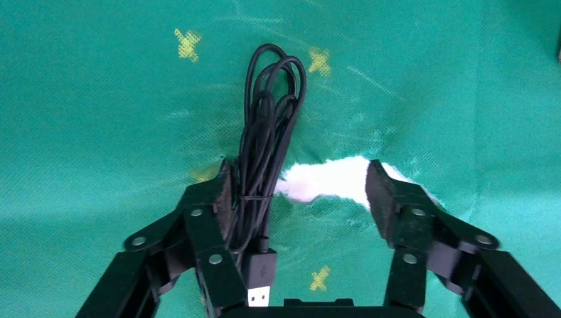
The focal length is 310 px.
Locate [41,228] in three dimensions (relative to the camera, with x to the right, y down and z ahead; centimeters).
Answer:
(-11.8, 3.4, 15.2)

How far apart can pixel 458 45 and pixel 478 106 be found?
37mm

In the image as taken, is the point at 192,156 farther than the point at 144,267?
Yes

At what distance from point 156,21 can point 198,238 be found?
107 millimetres

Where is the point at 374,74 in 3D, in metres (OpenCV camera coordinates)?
(0.050, -0.045, 0.165)

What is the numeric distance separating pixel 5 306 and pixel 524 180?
299mm

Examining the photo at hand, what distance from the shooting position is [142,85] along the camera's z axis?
14.8 centimetres

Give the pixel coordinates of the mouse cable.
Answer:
(264, 134)

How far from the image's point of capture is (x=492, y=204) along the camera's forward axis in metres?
0.190

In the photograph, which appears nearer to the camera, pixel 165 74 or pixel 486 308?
pixel 486 308

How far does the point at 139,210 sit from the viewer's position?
15.8cm

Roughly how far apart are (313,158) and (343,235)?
1.92 inches

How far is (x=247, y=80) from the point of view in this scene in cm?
15.4

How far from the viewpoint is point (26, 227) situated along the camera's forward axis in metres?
0.151

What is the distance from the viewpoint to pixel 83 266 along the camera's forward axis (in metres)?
0.158

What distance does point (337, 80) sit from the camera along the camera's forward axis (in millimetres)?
162

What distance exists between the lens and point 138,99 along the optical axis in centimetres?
14.9

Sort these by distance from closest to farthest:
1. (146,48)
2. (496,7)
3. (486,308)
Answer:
(486,308) → (146,48) → (496,7)
